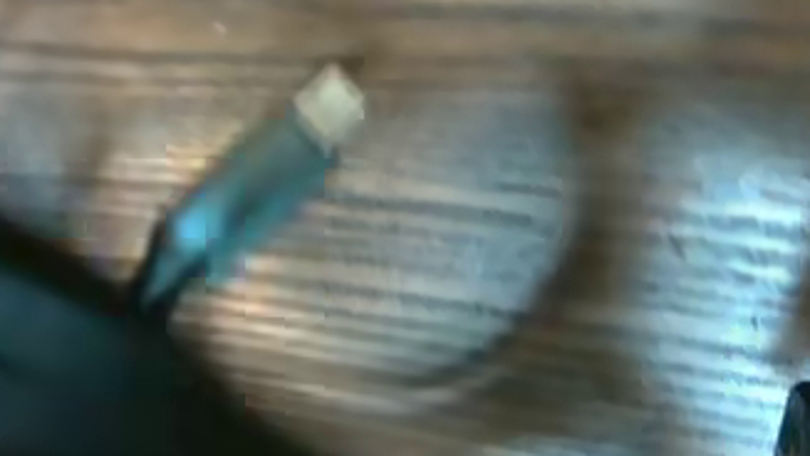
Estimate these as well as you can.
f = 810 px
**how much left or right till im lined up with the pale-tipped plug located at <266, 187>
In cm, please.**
left 3.2

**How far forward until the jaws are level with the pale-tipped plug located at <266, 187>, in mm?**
36

